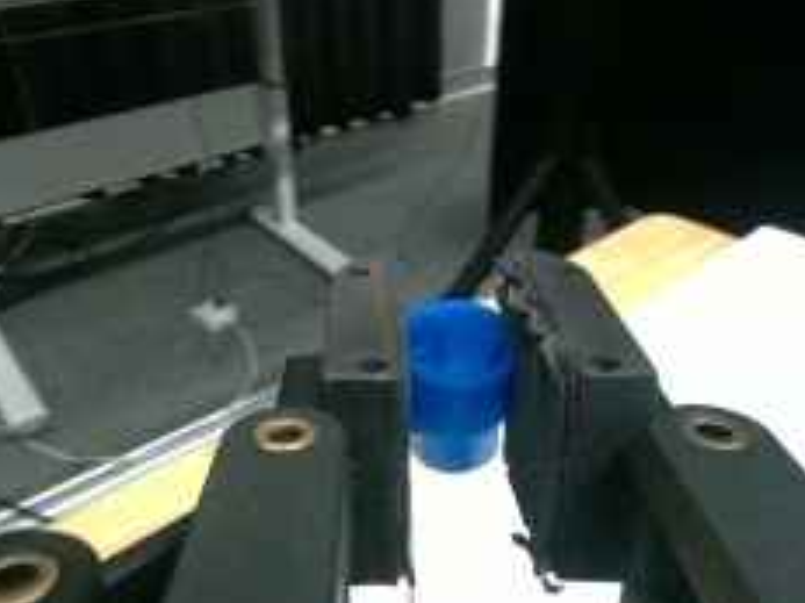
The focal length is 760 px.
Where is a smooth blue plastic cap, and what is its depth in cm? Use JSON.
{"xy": [458, 332], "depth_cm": 9.1}
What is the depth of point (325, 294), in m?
1.708
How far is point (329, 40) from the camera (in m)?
2.351
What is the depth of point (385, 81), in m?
2.562
